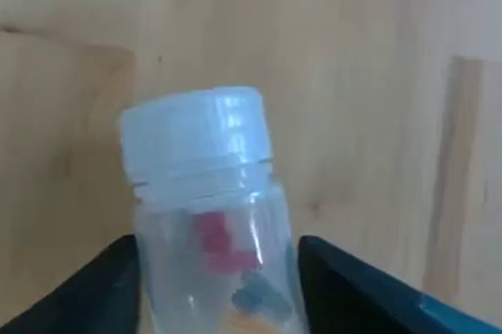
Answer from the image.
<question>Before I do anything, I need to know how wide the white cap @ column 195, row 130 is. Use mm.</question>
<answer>My estimate is 17 millimeters.</answer>
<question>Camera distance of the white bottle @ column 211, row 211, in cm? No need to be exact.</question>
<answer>Depth: 10 centimeters.</answer>
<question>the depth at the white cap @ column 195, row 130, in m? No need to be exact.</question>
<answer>It's about 0.09 meters away.</answer>
